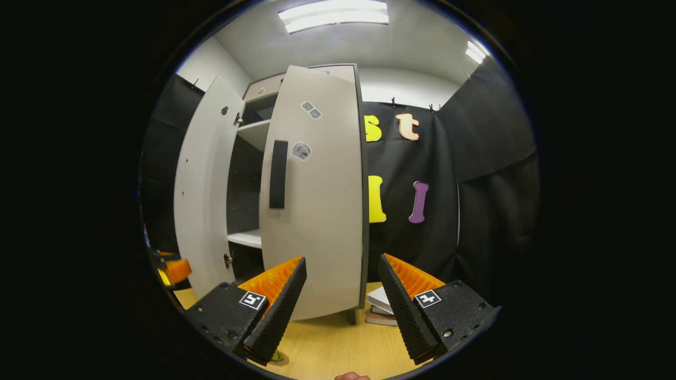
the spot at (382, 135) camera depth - 85.3 cm
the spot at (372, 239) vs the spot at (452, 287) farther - The spot at (372, 239)
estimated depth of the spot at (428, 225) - 84.5 cm
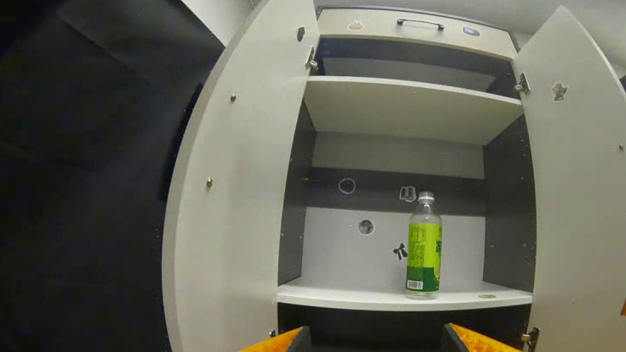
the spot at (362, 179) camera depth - 68.0 cm
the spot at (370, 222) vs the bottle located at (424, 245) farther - The spot at (370, 222)
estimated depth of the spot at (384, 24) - 54.3 cm
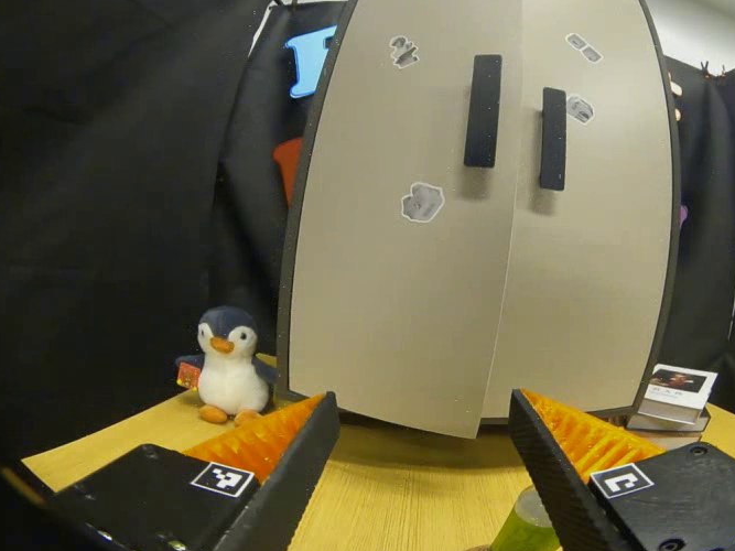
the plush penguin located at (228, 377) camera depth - 59.4 cm
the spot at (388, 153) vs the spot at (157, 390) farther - The spot at (157, 390)
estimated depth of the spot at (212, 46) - 81.9 cm
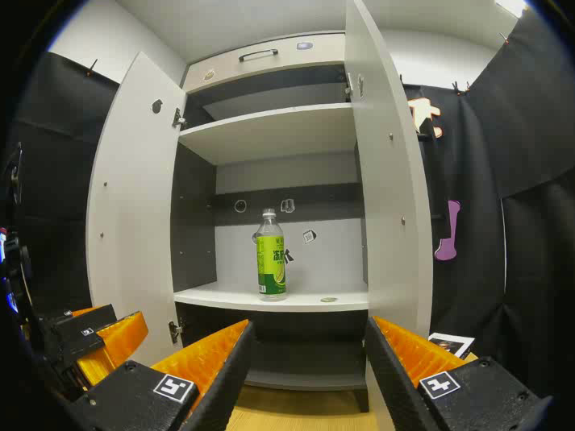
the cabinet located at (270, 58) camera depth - 57.9 cm
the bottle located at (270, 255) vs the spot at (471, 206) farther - The spot at (471, 206)
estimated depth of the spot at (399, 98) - 19.9 cm
